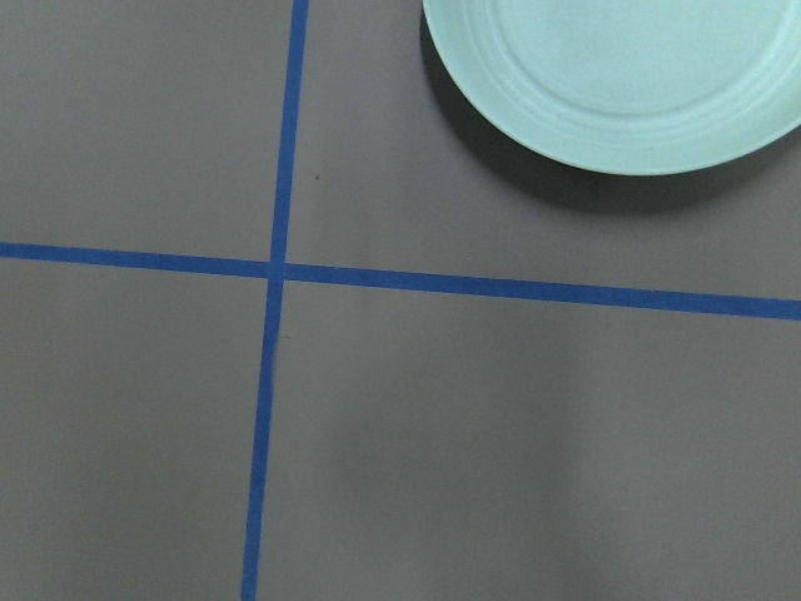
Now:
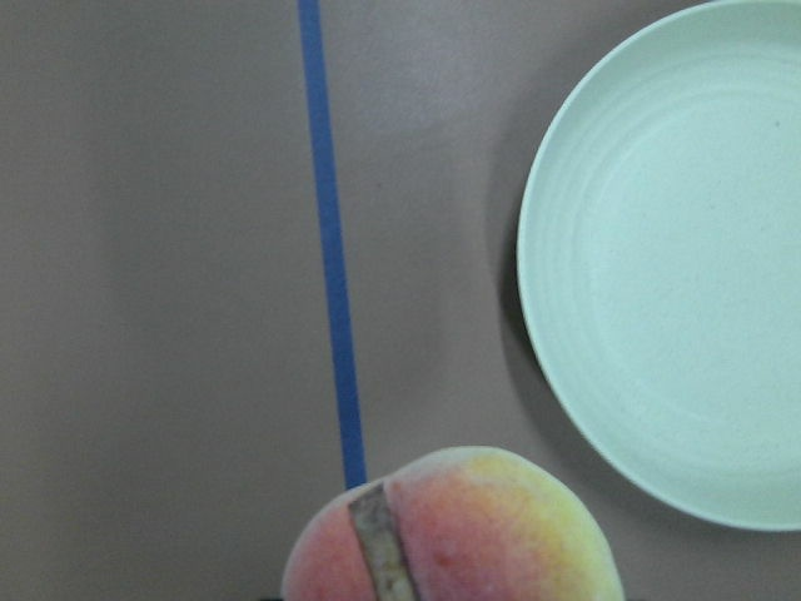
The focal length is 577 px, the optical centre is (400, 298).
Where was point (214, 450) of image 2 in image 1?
[179, 89]
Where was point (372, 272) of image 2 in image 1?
out of view
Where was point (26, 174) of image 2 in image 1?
out of view
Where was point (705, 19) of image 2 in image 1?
out of view
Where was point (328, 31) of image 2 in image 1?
out of view
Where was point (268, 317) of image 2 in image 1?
out of view
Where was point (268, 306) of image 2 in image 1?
out of view
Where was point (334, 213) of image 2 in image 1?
out of view
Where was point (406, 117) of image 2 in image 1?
out of view
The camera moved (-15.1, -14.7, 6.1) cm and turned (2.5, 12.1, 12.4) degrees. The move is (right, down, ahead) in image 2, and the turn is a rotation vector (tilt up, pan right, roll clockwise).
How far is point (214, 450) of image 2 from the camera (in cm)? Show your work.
In image 1: (179, 89)
Lens distortion: small
With the camera's turn undone = (179, 89) rotated by (-2.5, -12.1, -12.4) degrees = (-14, 165)
Disparity in y = 165 - 450 = -285 px
Pixels from centre = 165 - 298 = -133 px
Depth = (focal length * move down - pixels from centre * move ahead) / disparity = (577 * (-14.7) - (-133) * 6.1) / (-285) = (-8481.9 - (-811.3)) / (-285) = -7670.6 / (-285) = 26.9 cm
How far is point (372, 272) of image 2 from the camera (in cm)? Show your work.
In image 1: out of view, so can't triangulate
Estimated depth: about 27.5 cm
